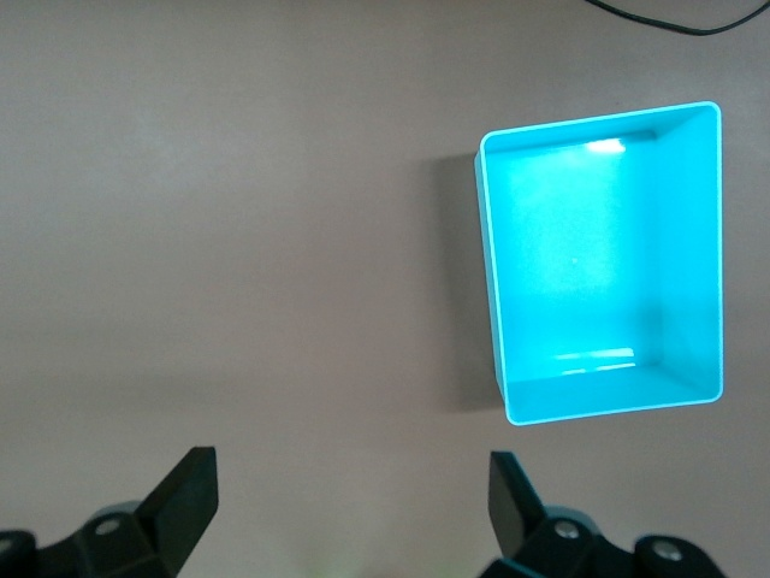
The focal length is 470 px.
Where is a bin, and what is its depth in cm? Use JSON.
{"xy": [602, 410], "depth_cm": 52.7}
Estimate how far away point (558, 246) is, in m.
0.59
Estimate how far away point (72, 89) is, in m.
0.57
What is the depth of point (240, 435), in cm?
64.3
